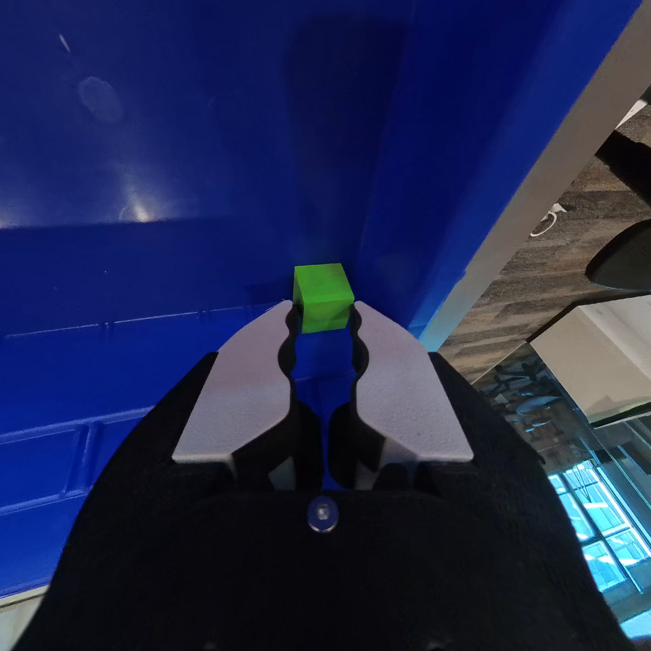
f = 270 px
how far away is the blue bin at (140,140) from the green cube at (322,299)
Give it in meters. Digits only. 0.084
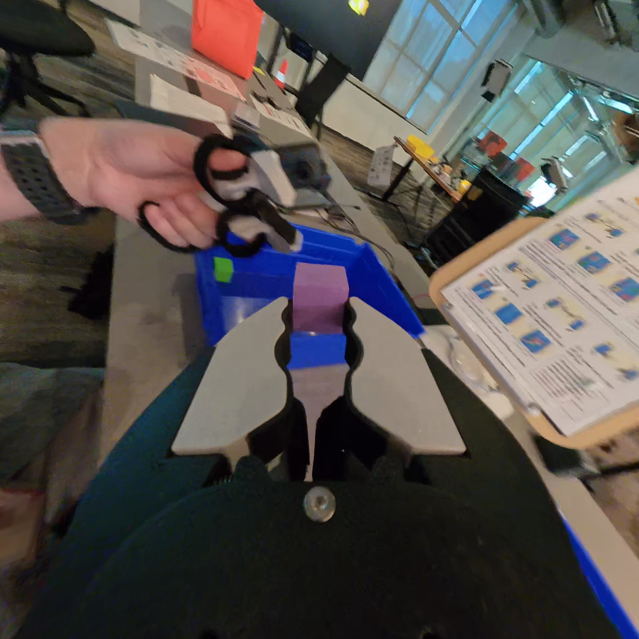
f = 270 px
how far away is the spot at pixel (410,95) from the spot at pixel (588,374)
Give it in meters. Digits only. 6.389
